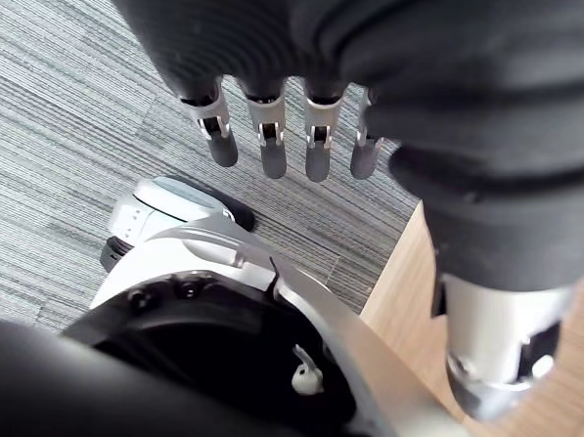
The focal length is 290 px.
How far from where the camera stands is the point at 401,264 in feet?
2.160

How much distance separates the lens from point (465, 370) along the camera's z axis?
0.062 metres

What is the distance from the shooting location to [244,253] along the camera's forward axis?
15.2 centimetres

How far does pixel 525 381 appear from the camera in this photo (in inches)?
2.27

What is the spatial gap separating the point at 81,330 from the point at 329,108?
0.398ft

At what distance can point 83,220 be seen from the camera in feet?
1.858

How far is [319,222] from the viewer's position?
2.178ft

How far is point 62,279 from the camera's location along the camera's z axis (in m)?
0.566

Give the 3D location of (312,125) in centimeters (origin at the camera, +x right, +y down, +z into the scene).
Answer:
(1.0, -4.3, 13.9)

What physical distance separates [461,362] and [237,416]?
0.194ft

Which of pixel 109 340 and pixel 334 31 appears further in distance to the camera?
pixel 109 340

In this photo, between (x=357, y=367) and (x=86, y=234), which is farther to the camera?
(x=86, y=234)

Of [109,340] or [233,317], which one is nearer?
[109,340]

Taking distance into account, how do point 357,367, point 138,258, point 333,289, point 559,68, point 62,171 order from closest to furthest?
point 559,68, point 357,367, point 138,258, point 62,171, point 333,289

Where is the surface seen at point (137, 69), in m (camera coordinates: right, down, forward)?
(-0.277, -0.268, 0.565)

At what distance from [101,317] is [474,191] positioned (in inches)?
4.75

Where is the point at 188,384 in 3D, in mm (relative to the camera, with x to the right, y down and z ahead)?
(-32, 52, 94)

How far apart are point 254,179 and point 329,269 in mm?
262

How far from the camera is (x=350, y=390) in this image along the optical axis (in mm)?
93

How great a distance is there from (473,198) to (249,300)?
0.107 meters

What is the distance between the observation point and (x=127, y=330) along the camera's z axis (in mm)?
103

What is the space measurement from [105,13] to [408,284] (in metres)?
0.778

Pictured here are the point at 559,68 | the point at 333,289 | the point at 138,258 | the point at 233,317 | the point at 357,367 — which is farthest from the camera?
the point at 333,289
